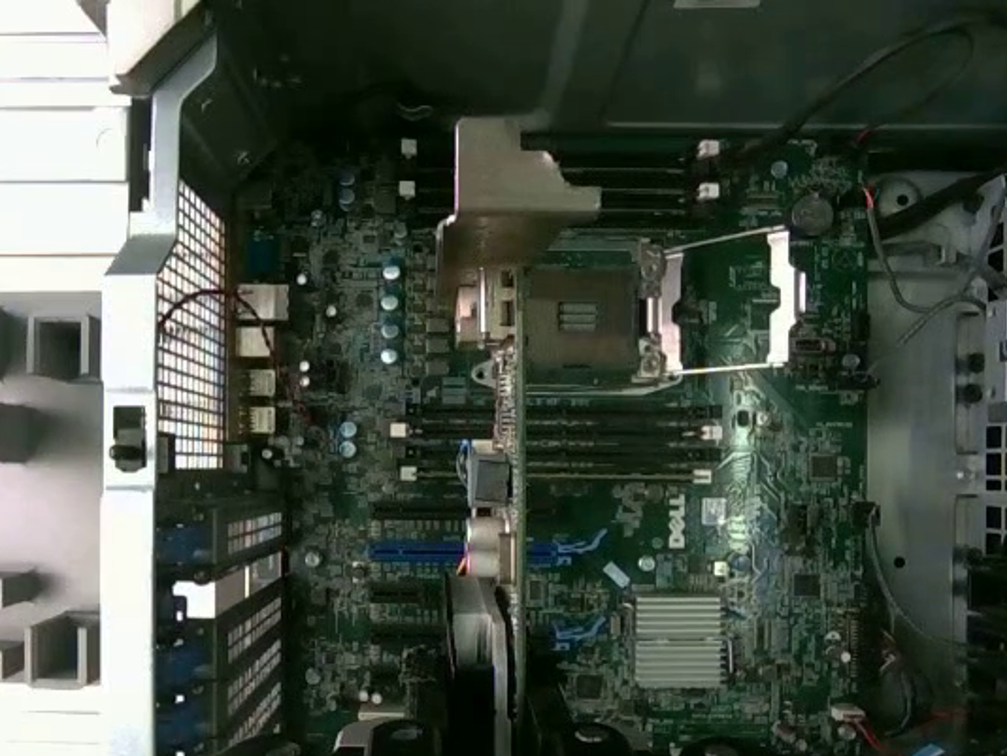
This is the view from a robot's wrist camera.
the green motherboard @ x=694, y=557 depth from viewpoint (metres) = 0.365
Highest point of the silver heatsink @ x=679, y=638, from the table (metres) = 0.019
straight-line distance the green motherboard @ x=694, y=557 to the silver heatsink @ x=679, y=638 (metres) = 0.040
